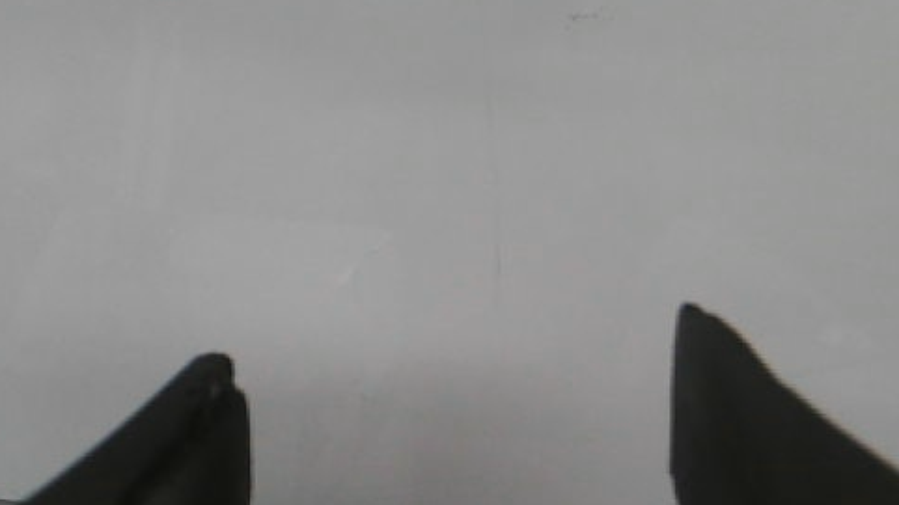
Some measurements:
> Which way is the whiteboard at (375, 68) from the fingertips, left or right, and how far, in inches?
left: 1.1 in
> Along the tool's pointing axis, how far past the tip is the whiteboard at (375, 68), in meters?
0.197 m
